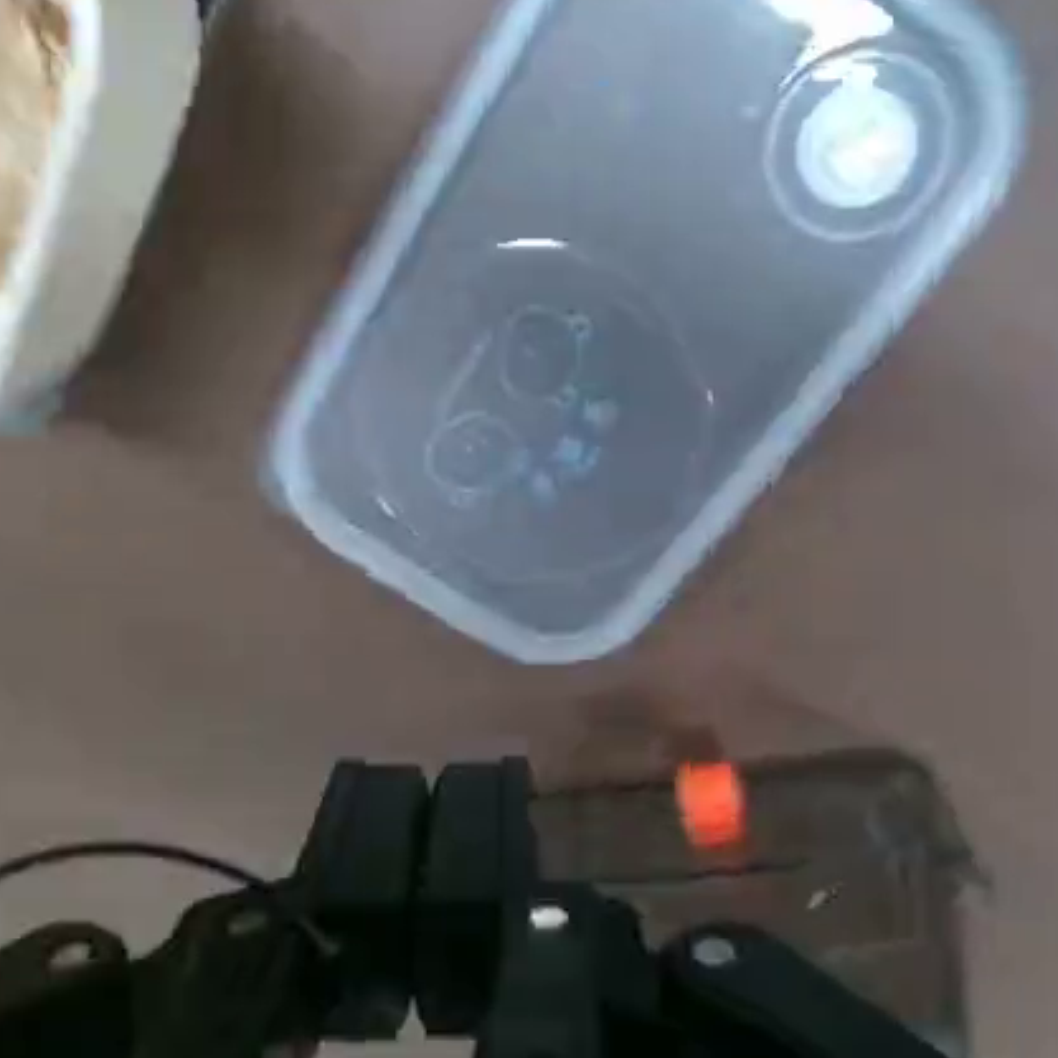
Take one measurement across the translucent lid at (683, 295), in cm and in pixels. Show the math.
True size ≈ 11.6 cm
Edge pixels: (438, 124), (833, 400)
Apparent size = √((833 − 438)² + (400 − 124)²) = 482 px
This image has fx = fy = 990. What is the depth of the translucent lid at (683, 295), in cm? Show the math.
Distance from the camera = focal length × true size ÷ apparent size = 990 × 11.6 ÷ 482 = 23.8 cm
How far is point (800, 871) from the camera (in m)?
0.299
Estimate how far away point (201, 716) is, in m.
0.311
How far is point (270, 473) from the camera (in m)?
0.272
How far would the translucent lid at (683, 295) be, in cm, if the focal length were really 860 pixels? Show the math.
Distance from the camera = focal length × true size ÷ apparent size = 860 × 11.6 ÷ 482 = 20.7 cm
